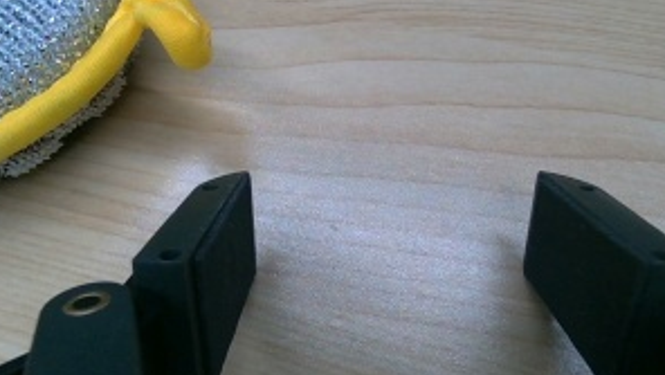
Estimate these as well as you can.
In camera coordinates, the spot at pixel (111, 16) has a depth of 0.117m.
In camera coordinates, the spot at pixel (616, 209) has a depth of 0.076m.
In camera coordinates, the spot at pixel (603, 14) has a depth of 0.146m.
